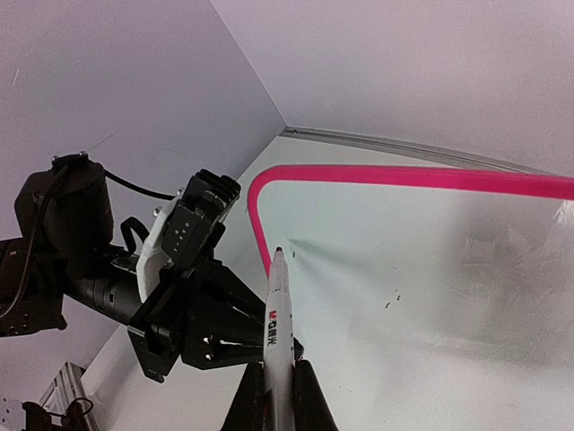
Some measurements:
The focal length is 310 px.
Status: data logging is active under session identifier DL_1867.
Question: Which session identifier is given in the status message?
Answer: The session identifier is DL_1867.

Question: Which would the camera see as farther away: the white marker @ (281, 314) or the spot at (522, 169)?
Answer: the spot at (522, 169)

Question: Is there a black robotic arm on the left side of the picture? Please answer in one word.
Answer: Yes

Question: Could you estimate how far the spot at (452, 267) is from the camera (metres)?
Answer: 0.105m

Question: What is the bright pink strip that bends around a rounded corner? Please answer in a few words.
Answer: A strip of pink tape

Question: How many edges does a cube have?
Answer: A cube has twelve edges.

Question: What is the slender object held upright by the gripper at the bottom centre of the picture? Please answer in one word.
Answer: Pen

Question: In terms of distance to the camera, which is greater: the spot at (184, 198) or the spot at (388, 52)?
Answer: the spot at (388, 52)

